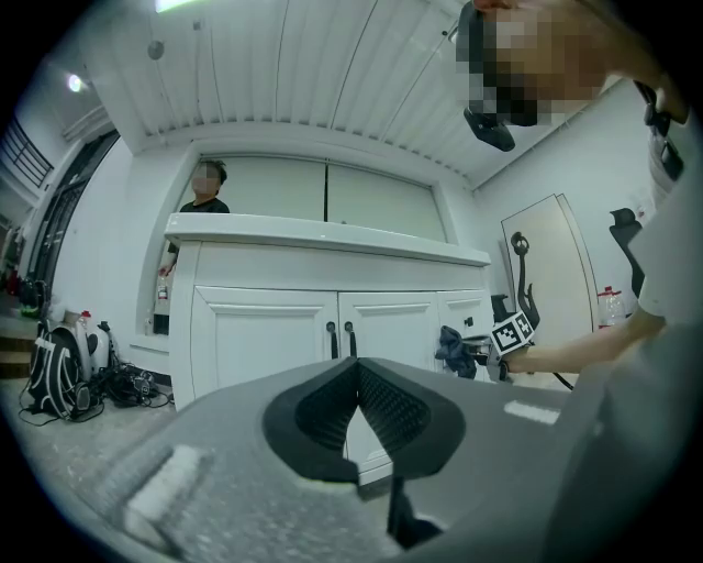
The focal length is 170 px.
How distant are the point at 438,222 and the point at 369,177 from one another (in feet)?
3.910

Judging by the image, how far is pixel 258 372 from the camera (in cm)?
25.5

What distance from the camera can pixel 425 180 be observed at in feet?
7.467

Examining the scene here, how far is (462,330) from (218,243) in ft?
2.261

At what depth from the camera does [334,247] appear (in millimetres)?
354

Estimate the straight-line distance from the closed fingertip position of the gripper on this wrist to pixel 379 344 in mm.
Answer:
265

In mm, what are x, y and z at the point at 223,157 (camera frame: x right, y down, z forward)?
(-1604, -1500, 1466)

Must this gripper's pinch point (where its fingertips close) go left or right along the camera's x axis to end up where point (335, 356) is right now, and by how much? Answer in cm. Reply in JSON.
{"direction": "left", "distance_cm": 4.0}

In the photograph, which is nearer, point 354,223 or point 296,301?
point 296,301

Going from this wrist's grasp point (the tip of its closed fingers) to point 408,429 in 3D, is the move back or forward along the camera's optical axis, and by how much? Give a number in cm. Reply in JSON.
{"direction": "back", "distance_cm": 5.0}

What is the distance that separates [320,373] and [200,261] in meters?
0.333

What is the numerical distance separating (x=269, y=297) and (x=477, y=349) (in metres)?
0.491

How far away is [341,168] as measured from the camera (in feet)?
6.289

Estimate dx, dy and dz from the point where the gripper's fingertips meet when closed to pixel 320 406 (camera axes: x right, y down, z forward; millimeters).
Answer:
(-24, 10, -41)

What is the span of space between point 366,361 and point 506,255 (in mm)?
3142

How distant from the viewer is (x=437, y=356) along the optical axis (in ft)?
1.269

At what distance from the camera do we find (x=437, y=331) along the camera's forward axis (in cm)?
41.8

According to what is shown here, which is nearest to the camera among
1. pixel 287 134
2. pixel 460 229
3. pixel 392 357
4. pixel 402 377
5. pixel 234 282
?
pixel 402 377

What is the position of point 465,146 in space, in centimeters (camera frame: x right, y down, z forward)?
(171.3, -201.2, 183.4)

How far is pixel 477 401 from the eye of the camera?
0.050m

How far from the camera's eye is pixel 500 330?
282 millimetres

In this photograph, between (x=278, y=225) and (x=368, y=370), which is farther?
(x=278, y=225)

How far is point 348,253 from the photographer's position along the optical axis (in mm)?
374

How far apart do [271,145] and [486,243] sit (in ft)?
11.070

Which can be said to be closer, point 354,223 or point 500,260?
point 354,223

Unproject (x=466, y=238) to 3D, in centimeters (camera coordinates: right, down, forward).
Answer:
(163.7, -58.4, 208.7)

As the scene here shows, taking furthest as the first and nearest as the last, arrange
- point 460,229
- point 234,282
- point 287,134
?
point 460,229 > point 287,134 > point 234,282
